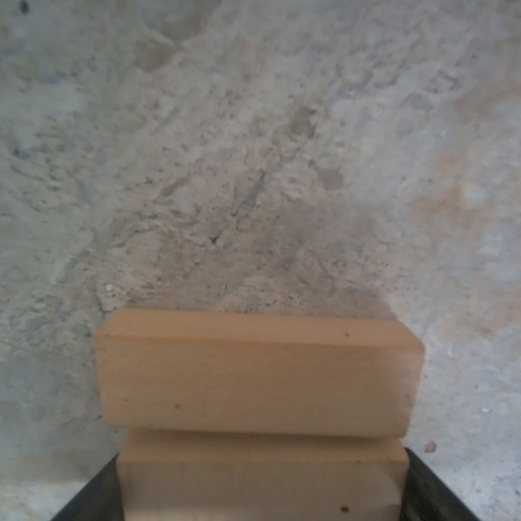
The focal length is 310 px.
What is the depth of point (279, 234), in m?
0.078
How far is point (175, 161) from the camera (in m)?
0.073
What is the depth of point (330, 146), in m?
0.072
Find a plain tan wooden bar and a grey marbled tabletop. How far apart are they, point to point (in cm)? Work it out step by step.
Plain tan wooden bar: pixel (262, 491), depth ≈ 7.8 cm
Grey marbled tabletop: pixel (262, 156), depth ≈ 7.3 cm
Gap across the image ≈ 7.6 cm
Depth gap = 7.8 - 7.3 = 0.5 cm
Total distance = √(gap across the image² + depth gap²) = √(7.6² + 0.5²) = 7.6 cm
